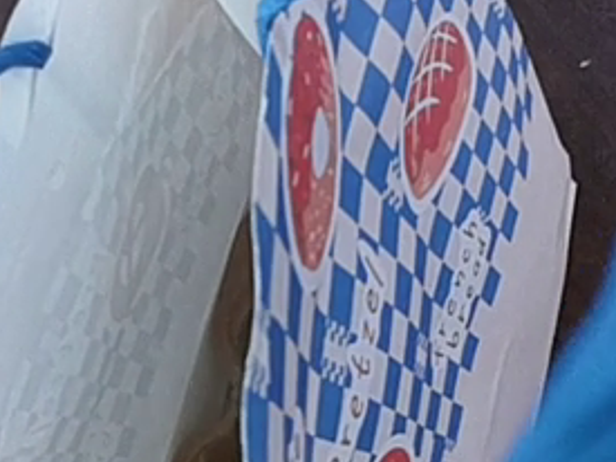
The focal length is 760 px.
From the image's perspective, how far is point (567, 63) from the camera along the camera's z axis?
0.384 m

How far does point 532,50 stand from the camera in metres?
0.392

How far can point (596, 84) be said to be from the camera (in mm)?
377

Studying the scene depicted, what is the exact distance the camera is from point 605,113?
37.1cm

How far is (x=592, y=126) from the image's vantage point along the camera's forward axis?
37.1 centimetres
